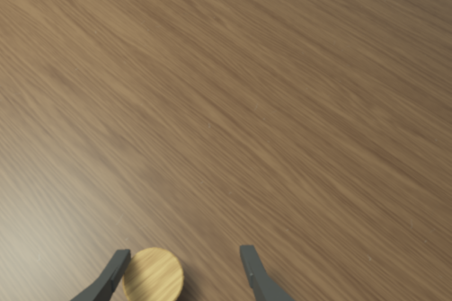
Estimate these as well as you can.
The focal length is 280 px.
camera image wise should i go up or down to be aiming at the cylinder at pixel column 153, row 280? down
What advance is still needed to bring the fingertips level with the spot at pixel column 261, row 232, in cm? 4.3 centimetres
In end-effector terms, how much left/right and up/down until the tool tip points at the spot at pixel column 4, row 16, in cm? left 19.0 centimetres, up 18.5 centimetres
